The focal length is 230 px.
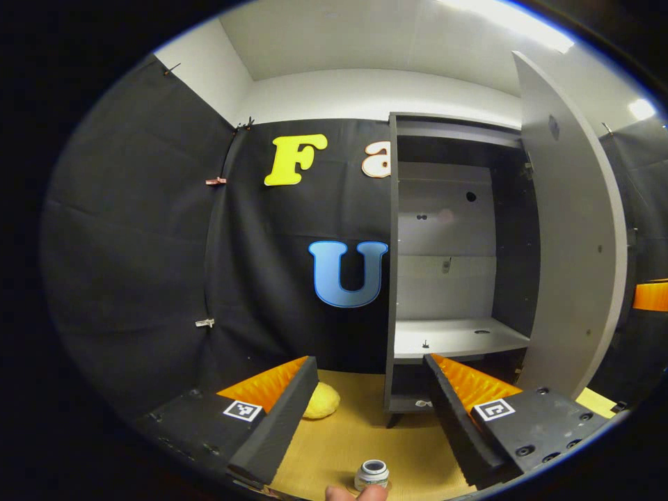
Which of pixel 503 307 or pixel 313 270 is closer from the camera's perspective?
pixel 503 307

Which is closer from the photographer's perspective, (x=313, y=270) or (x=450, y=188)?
(x=450, y=188)

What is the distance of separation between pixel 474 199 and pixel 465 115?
67.4cm

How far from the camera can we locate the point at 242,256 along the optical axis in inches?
35.13

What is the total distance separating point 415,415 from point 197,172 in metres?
1.272

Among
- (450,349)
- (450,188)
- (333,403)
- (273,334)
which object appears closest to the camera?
(450,349)

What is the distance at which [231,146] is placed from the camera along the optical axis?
928 millimetres

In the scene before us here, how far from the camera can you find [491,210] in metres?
0.615

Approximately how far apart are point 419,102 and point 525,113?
75.6 centimetres

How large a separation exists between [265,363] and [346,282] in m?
0.602

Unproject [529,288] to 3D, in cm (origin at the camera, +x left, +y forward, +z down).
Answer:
(-47.4, 38.5, 10.7)

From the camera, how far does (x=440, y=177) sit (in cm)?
66.4

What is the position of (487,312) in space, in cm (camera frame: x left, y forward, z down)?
(-51.6, 60.2, 24.3)

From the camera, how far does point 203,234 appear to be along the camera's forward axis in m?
0.842

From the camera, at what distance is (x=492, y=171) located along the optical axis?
1.955 feet

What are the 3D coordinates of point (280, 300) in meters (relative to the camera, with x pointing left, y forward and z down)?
(0.229, 0.889, 0.235)

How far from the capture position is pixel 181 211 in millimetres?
704

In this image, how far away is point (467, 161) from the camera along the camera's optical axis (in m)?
0.566

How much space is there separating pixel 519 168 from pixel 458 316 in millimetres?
565

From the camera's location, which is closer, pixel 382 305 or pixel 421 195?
pixel 421 195

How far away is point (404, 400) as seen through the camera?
472 millimetres

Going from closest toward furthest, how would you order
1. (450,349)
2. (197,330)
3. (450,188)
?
(450,349), (450,188), (197,330)

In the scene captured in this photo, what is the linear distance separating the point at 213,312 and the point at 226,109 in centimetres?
120.3
